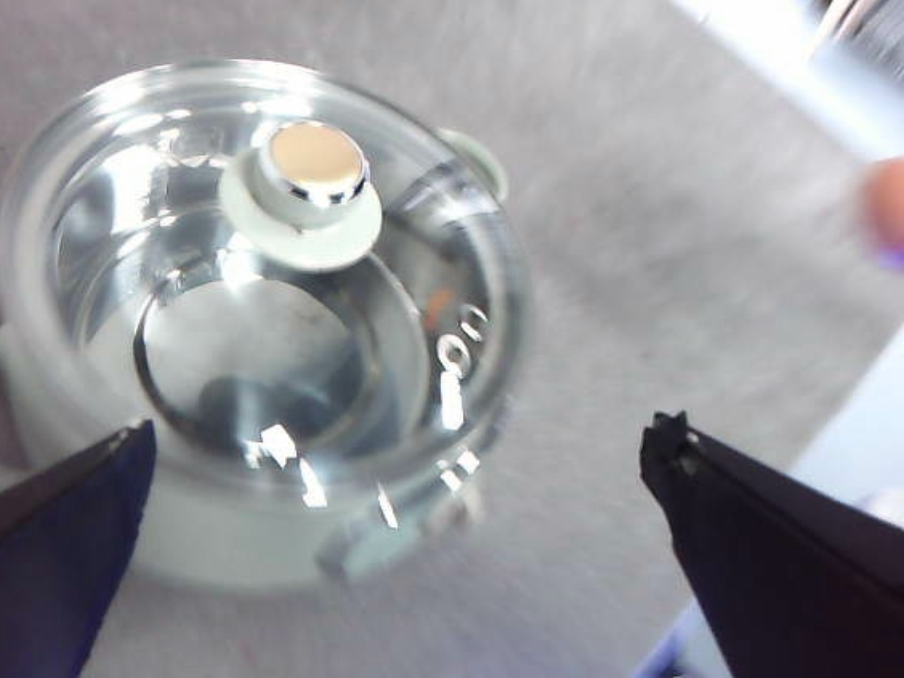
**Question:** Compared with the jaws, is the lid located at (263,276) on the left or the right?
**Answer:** Left!

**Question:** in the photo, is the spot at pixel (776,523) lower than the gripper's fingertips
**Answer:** Yes.

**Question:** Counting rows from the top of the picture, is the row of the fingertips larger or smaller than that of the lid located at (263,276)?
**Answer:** The row number is larger for the fingertips.

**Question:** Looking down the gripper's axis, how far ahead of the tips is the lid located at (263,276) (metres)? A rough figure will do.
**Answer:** I'd say 0.33 metres.

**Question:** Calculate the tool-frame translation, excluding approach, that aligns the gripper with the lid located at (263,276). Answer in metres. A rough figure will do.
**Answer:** The gripper should go 0.09 metres to the left and 0.08 metres down.

